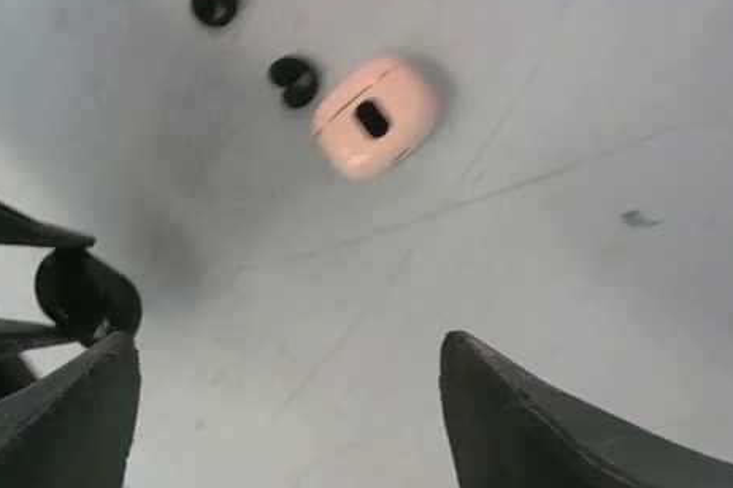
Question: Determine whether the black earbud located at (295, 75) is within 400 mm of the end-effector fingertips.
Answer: Yep

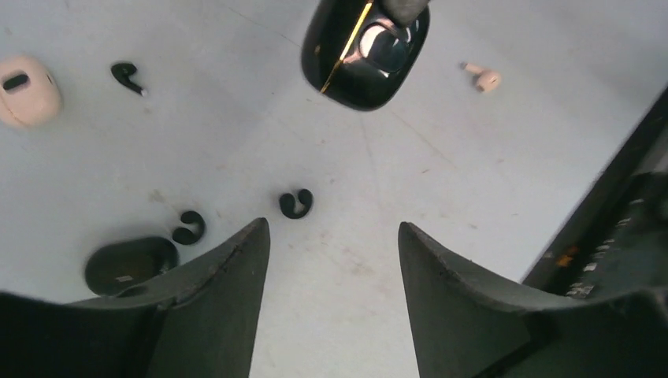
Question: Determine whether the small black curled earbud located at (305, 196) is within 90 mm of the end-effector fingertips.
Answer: Nope

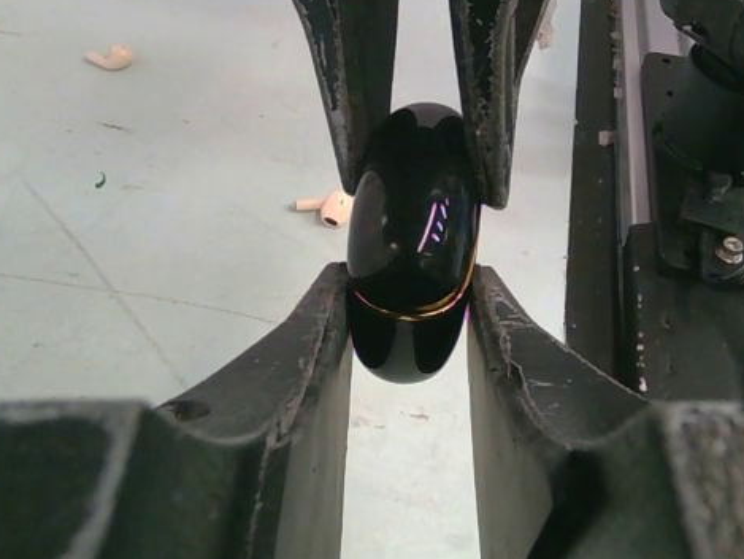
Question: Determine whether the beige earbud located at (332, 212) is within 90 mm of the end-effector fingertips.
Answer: Nope

